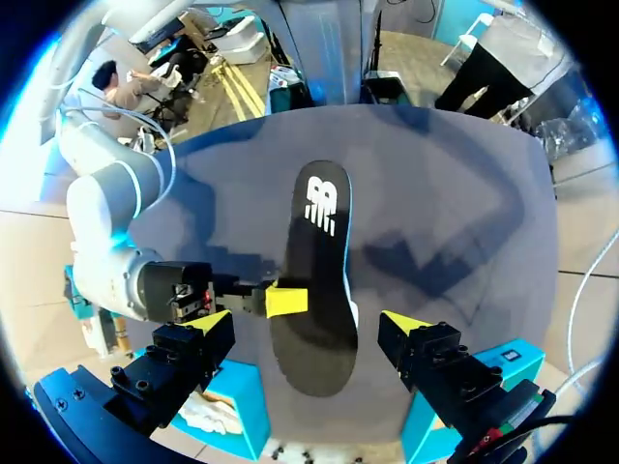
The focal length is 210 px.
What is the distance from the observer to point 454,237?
0.367m

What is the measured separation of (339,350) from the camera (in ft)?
0.587

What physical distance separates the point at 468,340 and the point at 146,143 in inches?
74.01

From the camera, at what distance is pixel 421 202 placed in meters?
0.385

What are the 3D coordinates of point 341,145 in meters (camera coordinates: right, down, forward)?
(0.076, -0.204, 0.422)

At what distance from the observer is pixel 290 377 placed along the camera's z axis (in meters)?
0.186

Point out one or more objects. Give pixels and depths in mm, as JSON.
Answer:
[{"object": "insole", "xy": [313, 279], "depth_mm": 187}]

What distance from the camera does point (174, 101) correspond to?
1433 mm

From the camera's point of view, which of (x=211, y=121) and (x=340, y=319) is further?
(x=211, y=121)

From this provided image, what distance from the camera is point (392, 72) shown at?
0.794 m

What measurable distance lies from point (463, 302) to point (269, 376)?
50.6 cm

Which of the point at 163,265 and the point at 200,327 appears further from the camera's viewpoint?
the point at 163,265

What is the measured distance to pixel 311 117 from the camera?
43.8 cm

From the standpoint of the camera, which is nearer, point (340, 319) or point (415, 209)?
point (340, 319)

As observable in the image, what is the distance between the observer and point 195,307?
152 millimetres

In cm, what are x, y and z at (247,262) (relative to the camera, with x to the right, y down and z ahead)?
(-13.8, 5.8, 44.9)

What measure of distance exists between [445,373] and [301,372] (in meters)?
0.185

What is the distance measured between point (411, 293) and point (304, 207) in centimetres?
32.3
